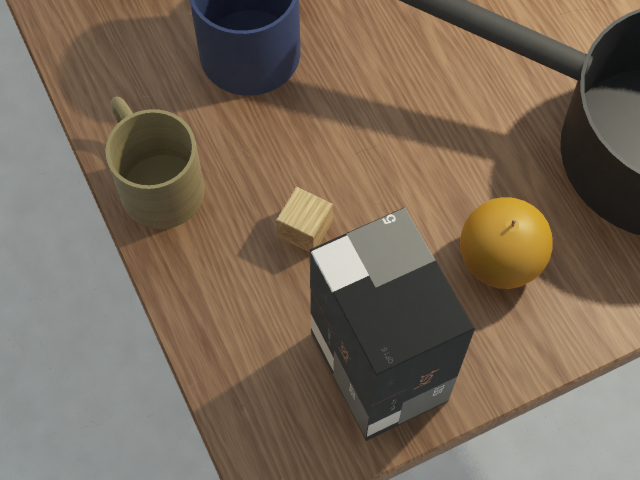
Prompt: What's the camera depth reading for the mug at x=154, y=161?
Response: 97.7 centimetres

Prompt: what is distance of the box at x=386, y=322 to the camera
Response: 74.3 centimetres

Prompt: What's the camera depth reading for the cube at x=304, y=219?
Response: 92.2 centimetres

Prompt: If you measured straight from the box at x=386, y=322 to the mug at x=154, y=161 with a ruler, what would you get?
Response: 32.0 centimetres

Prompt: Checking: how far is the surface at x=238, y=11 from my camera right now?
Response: 103.9 centimetres

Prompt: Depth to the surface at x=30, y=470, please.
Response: 173.7 centimetres

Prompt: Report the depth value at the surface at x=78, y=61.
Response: 102.2 centimetres

